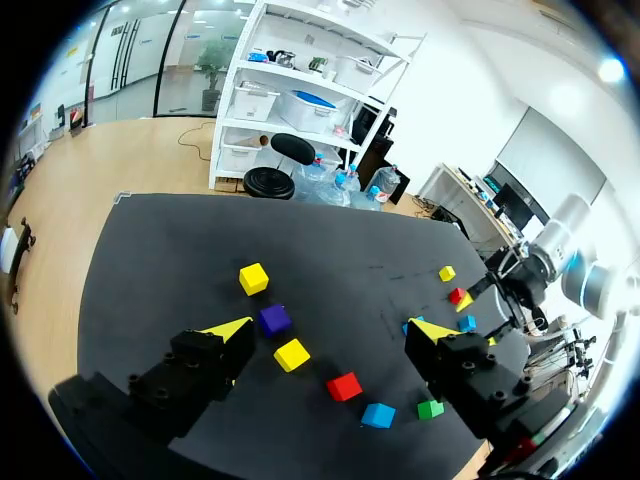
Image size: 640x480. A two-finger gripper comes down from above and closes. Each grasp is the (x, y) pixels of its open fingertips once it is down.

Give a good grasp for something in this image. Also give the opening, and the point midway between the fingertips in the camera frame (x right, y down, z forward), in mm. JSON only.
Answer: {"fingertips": [[242, 264], [264, 303]], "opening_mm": 72, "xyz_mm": [-112, 56, 287]}

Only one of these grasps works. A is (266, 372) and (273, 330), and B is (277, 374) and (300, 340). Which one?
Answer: B

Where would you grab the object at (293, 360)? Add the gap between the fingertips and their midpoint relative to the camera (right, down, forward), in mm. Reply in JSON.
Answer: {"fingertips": [[273, 368], [305, 346]], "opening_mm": 54, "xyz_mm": [-51, 144, 237]}

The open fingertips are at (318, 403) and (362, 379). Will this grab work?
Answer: Yes

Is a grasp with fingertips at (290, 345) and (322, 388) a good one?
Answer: No

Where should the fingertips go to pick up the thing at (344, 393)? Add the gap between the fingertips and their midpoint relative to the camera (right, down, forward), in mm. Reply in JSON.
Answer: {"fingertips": [[319, 398], [358, 377]], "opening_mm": 65, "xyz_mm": [13, 189, 231]}

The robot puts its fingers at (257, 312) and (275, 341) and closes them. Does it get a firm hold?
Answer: Yes

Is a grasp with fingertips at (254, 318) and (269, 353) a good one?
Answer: No

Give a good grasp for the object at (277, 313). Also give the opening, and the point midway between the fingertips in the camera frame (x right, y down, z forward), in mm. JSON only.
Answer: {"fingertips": [[248, 335], [295, 312]], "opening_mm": 76, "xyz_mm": [-76, 106, 260]}

